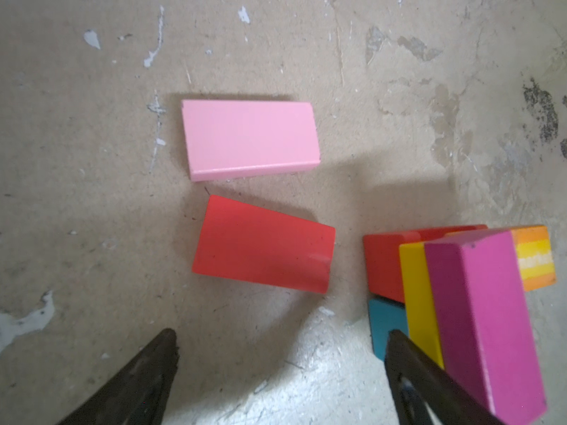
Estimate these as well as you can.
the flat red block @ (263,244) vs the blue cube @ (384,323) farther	the blue cube
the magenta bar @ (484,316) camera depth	7.9 cm
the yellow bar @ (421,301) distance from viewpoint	9.7 cm
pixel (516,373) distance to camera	8.1 cm
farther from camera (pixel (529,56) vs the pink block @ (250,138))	pixel (529,56)
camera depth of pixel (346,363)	12.6 cm
